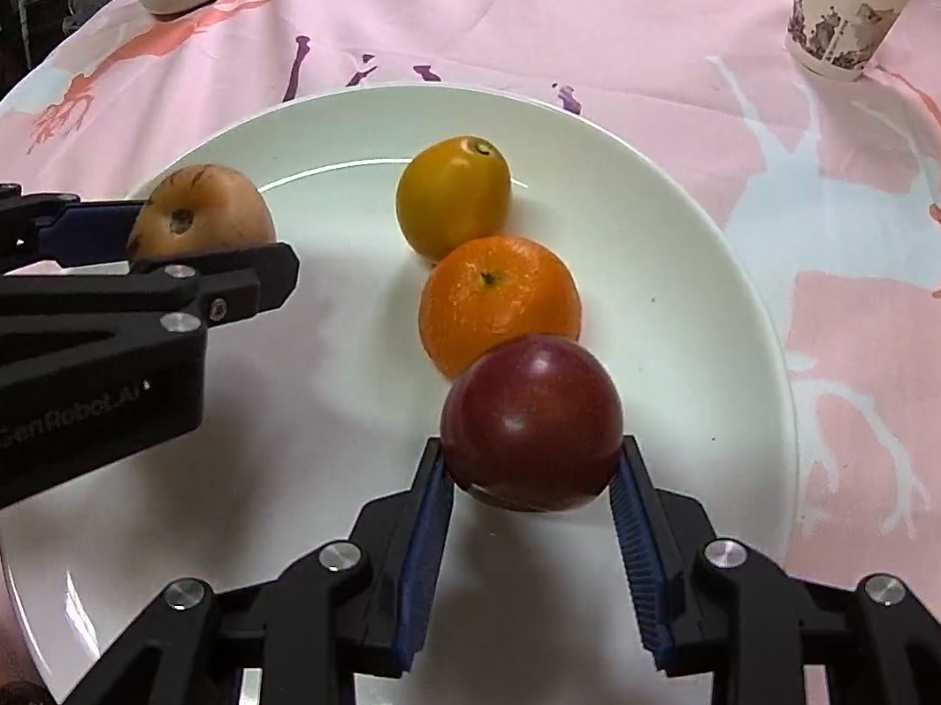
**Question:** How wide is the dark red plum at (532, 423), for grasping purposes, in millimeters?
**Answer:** 38

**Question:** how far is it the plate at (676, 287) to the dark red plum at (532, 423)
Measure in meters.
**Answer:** 0.079

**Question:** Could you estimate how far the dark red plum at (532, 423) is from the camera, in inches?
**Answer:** 3.9

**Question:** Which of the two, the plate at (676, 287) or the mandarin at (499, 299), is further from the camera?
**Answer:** plate

